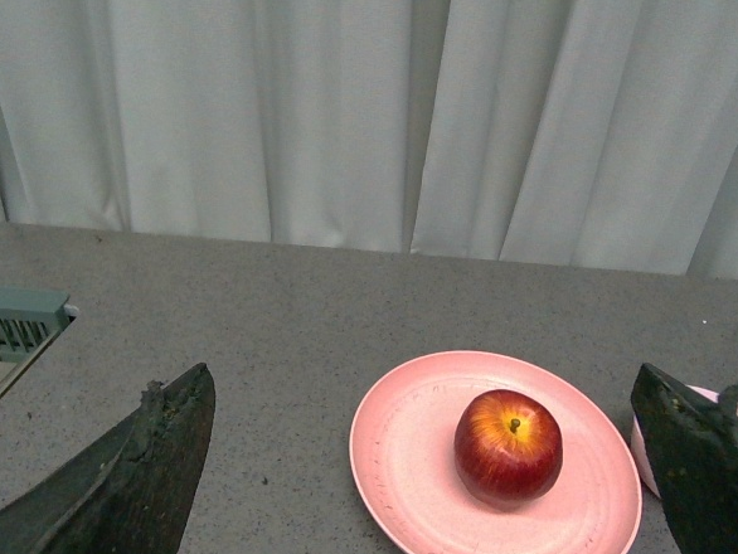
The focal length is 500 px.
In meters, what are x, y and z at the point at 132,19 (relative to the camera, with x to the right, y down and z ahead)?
(-0.272, -0.296, 0.581)

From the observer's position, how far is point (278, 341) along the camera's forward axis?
21.25 inches

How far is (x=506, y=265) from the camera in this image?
69.5 centimetres

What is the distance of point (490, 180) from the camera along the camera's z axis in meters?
0.654

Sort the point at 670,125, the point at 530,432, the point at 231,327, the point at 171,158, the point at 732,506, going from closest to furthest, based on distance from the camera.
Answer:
the point at 732,506, the point at 530,432, the point at 231,327, the point at 670,125, the point at 171,158

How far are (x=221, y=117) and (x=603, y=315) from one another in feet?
1.756

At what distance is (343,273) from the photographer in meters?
0.659

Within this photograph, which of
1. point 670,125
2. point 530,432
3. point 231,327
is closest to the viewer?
point 530,432

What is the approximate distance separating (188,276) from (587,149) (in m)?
0.520

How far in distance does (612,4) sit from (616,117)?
0.420 feet

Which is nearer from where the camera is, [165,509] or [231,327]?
[165,509]

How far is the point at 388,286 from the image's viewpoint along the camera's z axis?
2.097ft

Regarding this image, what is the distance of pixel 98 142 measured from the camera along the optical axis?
2.249ft

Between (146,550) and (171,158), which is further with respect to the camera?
(171,158)

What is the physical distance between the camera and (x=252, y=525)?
361mm

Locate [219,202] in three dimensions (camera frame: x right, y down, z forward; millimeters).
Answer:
(-207, -104, 701)

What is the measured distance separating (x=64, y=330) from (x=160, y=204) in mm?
236

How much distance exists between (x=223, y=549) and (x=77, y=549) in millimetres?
332

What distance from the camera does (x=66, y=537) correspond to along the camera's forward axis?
59 millimetres

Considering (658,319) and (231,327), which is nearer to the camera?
(231,327)

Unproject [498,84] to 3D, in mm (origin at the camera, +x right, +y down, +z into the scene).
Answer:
(152, -225, 592)

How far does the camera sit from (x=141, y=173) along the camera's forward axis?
2.260ft

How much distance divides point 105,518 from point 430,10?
611mm
